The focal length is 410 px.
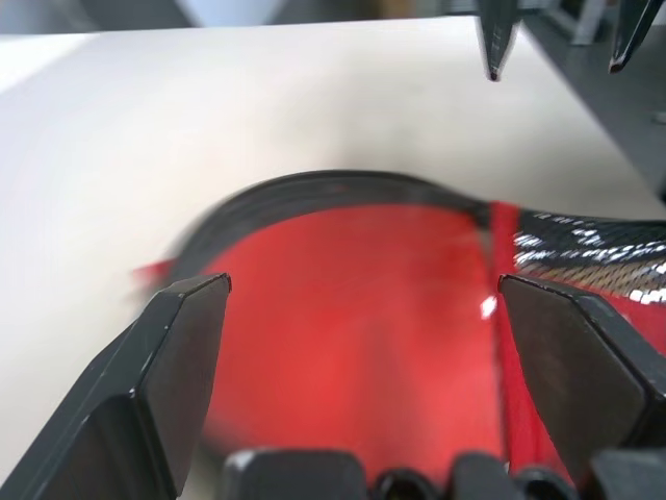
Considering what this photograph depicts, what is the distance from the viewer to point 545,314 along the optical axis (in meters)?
0.083

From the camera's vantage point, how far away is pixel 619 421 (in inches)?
2.46

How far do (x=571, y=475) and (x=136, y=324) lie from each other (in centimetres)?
8.1

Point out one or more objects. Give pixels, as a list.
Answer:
- red fabric [354, 345]

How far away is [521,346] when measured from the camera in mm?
92

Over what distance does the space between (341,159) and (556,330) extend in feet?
0.863

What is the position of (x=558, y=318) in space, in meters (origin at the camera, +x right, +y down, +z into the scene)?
(0.043, 0.013, 0.078)

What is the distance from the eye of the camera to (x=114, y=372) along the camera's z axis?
6.1 cm

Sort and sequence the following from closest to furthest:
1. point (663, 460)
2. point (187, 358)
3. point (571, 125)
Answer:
point (663, 460)
point (187, 358)
point (571, 125)

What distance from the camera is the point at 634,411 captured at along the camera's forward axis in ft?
0.197

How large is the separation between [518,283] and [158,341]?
0.079m

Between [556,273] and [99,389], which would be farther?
[556,273]

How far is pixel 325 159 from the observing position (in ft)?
1.069

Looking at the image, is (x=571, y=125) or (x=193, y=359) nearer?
(x=193, y=359)

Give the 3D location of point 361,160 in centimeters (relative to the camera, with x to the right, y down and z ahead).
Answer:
(2.3, -7.2, 32.0)

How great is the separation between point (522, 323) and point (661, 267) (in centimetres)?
15.7

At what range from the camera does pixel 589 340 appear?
0.069 meters

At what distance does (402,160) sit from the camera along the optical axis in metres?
0.315
